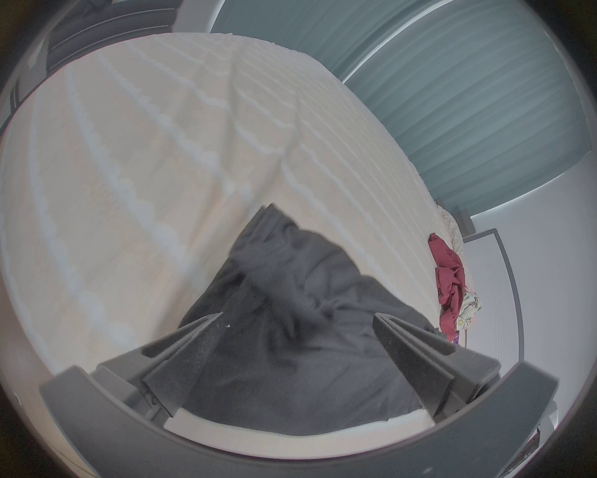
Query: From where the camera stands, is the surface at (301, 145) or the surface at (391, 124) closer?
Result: the surface at (301, 145)
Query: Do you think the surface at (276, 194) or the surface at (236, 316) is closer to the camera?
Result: the surface at (236, 316)
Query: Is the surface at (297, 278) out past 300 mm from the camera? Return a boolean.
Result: false
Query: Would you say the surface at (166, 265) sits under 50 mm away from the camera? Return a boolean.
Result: false
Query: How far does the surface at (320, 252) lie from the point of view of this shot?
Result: 166 mm
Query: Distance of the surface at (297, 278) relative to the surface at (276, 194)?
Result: 94 mm
